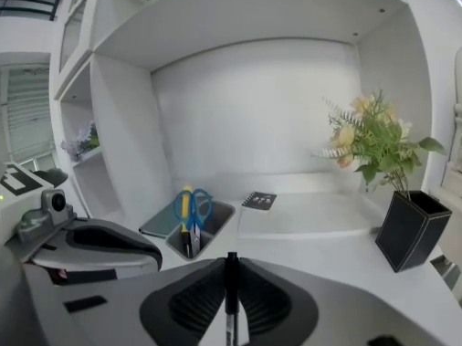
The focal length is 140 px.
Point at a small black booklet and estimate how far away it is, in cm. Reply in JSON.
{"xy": [259, 199], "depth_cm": 40.8}
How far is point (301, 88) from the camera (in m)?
0.325
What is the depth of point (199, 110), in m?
0.412
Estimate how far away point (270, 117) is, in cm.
38.1
